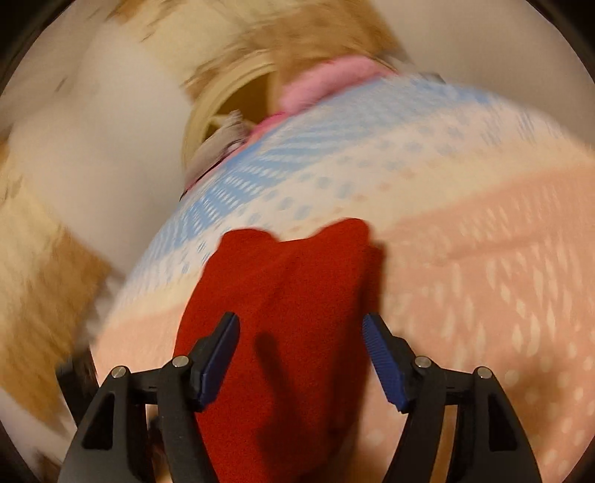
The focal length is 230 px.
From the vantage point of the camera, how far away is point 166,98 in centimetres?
131.1

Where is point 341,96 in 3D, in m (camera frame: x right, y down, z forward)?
(0.178, -0.680, 0.792)

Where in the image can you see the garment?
(290,282)

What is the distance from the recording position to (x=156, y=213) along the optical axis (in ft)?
6.695

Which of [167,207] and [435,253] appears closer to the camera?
[435,253]

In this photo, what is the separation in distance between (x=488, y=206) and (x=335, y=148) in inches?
12.93

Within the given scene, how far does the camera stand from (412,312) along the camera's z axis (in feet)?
0.480

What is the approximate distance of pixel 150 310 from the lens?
1.480ft

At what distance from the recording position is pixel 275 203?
0.393 metres

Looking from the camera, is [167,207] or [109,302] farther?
[167,207]

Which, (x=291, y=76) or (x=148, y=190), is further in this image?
(x=148, y=190)

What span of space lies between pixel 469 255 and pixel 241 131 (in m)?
1.606

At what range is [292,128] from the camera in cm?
78.9

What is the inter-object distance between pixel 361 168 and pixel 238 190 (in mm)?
393

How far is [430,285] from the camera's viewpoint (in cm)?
15.0

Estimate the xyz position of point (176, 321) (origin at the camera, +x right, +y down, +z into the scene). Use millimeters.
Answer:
(-207, 111, 335)

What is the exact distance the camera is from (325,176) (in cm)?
35.5

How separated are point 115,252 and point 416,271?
2.194m
